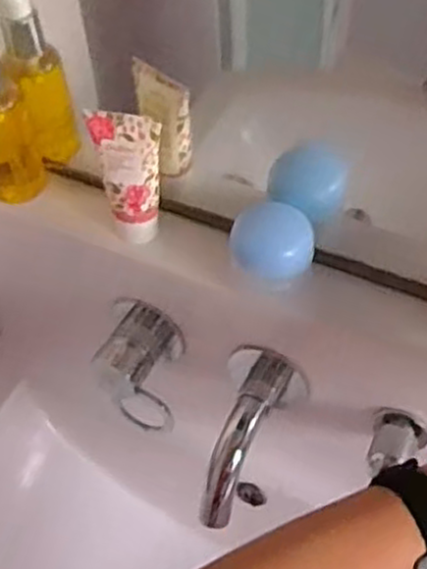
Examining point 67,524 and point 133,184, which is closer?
point 133,184

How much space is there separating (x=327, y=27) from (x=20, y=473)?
165.8 cm

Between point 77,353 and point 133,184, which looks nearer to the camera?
point 133,184

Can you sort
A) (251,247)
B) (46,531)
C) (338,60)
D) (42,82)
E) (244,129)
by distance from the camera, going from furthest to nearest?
(338,60) > (244,129) > (46,531) > (42,82) > (251,247)

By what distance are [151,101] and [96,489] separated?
346 mm

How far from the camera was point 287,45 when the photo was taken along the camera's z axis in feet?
6.24

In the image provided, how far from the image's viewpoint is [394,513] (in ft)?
1.14

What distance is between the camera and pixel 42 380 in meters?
0.75

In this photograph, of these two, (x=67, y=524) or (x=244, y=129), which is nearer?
(x=67, y=524)

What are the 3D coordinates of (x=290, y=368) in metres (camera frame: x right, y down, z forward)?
(0.062, 0.068, 0.602)

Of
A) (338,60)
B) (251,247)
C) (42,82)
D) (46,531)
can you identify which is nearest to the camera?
(251,247)

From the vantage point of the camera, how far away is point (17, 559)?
0.66 m

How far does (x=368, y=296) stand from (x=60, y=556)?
14.02 inches

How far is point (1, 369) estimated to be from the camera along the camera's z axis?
756 mm

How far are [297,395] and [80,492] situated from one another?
8.79 inches

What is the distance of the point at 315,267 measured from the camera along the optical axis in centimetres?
56.7

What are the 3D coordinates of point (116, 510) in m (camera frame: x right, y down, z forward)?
(-0.087, 0.205, 0.683)

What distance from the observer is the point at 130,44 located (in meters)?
1.19

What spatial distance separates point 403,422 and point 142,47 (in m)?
0.84

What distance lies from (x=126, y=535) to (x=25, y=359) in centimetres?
19.7

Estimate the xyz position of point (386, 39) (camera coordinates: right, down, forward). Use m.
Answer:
(0.545, -0.767, 2.371)

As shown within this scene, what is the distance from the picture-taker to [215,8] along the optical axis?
1319 millimetres

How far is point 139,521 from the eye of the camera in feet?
2.25
